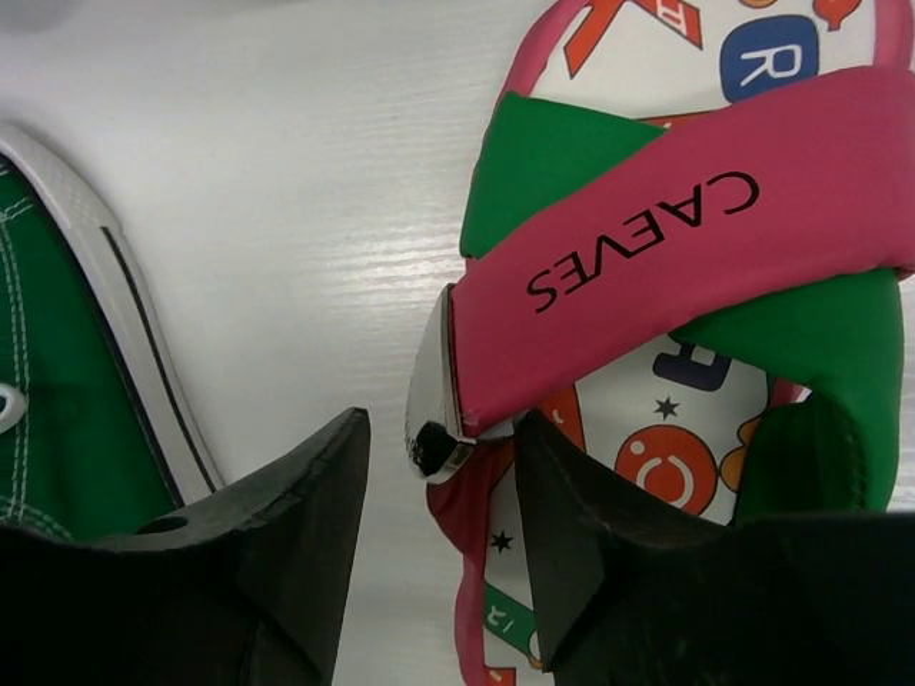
Operator: If a spotlight sweeping sideways lit the green canvas sneaker @ (x=103, y=450) first and then the flip-flop @ (x=672, y=415), which way was it moving, right or left? Return JSON.
Robot: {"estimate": "right"}
Operator: If a cloth is pulled across the picture starting from the right edge, which gets covered first: the green canvas sneaker @ (x=103, y=450) or the flip-flop @ (x=672, y=415)? Return JSON.
Robot: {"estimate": "the flip-flop"}
